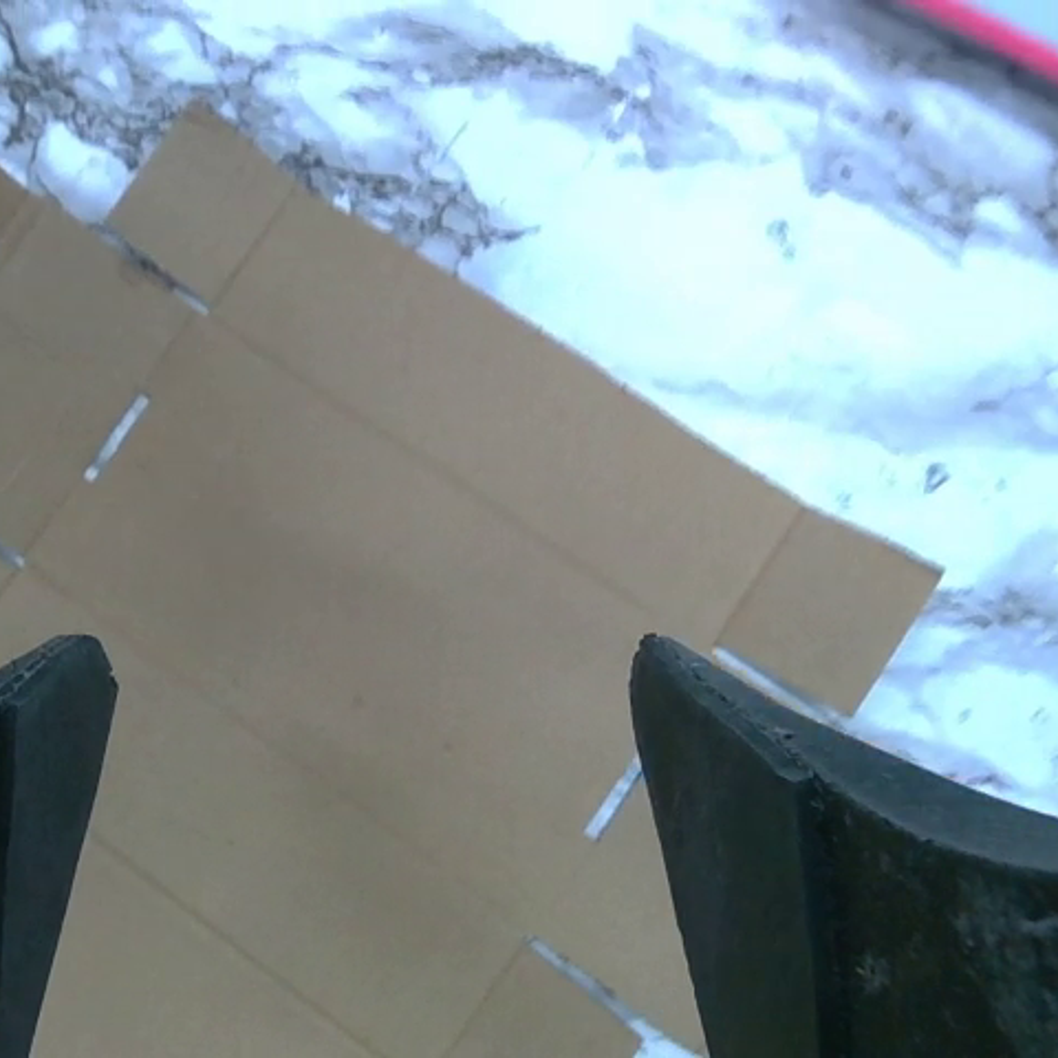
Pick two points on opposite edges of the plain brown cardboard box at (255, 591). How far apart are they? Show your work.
Actual size ≈ 18.8 cm
Edge pixels: (101, 837), (450, 281)
Size in pixels = √((450 - 101)² + (837 - 281)²) = 656 px
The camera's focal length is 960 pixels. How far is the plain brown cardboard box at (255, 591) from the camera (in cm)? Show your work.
Depth = focal length × actual size / size in pixels = 960 × 18.8 / 656 = 27.5 cm
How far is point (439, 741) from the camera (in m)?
0.264
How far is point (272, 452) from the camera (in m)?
0.279
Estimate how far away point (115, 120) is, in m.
0.297
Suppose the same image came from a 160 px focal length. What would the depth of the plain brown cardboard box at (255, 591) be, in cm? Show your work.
Depth = focal length × actual size / size in pixels = 160 × 18.8 / 656 = 4.6 cm
